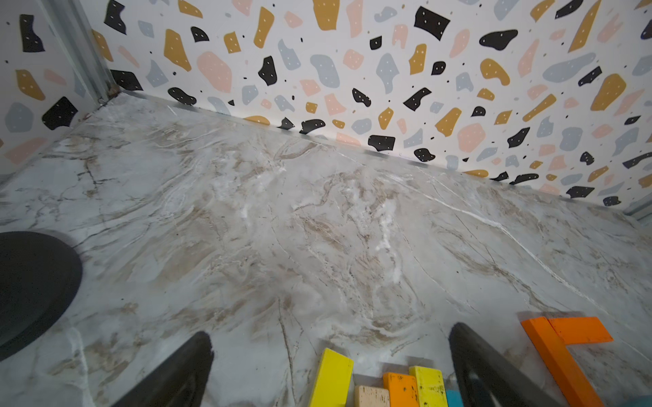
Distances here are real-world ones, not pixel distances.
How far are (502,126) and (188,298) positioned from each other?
58.0 cm

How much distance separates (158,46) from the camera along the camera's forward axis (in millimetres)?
375

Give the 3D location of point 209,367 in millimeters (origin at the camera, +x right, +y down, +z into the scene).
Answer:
(-47, 62, 96)

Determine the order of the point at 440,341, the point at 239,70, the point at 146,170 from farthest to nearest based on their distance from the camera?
the point at 239,70 > the point at 146,170 > the point at 440,341

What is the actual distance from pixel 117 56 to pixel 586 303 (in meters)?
0.843

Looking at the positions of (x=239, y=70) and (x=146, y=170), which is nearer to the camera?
(x=146, y=170)

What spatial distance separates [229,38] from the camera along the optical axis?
0.362 metres

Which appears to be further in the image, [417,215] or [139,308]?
[417,215]

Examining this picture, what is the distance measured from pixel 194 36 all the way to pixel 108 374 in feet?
1.391

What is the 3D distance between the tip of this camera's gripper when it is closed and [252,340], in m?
0.162

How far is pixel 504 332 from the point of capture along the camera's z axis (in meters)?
0.291

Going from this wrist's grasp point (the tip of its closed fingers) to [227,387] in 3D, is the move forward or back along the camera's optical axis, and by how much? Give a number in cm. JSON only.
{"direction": "forward", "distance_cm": 10.5}

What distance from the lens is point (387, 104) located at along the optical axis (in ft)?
1.398

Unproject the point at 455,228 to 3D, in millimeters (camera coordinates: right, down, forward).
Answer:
(223, 28, 382)

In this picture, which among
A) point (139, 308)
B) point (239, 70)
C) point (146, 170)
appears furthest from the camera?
point (239, 70)

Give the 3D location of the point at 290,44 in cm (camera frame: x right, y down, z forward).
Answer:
(-5.1, -24.9, 36.5)

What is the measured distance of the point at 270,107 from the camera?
0.442 meters

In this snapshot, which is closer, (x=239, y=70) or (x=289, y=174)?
(x=289, y=174)

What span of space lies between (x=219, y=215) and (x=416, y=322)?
27.5 centimetres

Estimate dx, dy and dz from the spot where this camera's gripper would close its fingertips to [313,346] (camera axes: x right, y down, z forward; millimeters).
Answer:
(-9, 79, 139)

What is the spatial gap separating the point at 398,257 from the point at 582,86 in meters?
0.425

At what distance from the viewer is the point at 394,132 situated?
1.524 ft

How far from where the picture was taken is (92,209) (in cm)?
26.8

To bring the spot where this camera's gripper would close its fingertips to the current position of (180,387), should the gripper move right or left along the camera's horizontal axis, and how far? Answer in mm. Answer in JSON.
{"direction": "left", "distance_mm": 47}

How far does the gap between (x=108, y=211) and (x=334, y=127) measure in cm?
37.6

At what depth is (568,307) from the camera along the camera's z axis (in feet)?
1.105

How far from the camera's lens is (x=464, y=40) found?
35.0 centimetres
